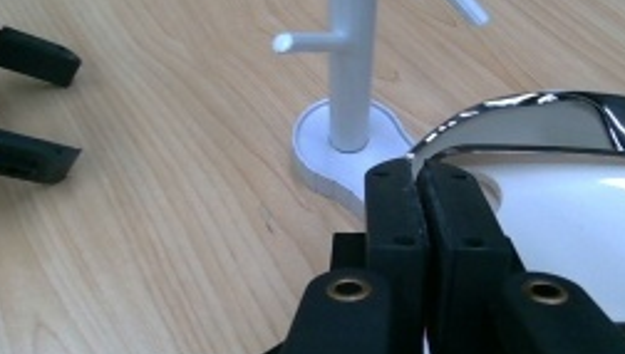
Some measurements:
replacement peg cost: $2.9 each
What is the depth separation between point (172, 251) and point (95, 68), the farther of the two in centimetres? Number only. 7.6
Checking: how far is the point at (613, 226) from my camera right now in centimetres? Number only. 11.2
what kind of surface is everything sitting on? a light wood-grain surface
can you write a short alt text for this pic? black gripper near a white pegged stand
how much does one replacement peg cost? a replacement peg costs $2.9.
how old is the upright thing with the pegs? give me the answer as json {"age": null, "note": "can't tell from the photo"}
